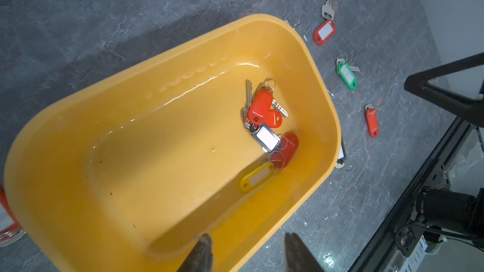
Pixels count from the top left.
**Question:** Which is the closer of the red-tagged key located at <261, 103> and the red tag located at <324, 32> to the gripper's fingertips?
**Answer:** The red-tagged key

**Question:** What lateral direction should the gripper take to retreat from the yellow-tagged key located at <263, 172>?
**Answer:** Left

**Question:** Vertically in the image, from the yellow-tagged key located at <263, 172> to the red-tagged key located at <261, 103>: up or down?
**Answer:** Up

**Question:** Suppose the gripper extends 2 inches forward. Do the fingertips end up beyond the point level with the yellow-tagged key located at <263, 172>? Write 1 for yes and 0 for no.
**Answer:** 0

